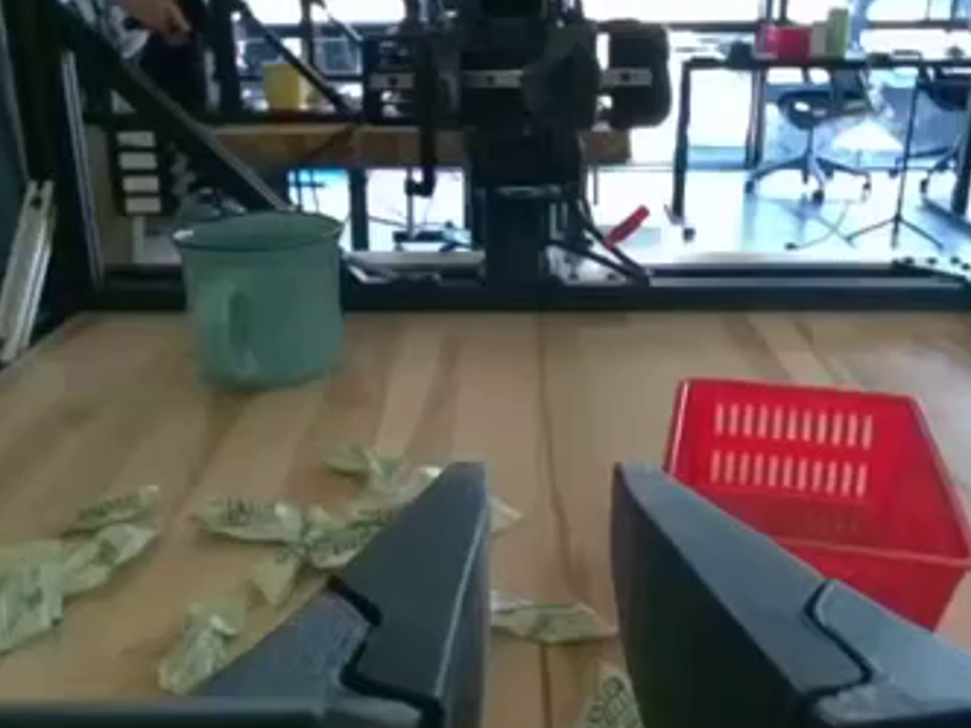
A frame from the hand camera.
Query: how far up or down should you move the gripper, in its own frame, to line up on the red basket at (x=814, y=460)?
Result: down: 6.3 in
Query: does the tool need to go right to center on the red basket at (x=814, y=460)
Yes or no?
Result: yes
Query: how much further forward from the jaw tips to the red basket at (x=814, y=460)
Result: ~12.8 in
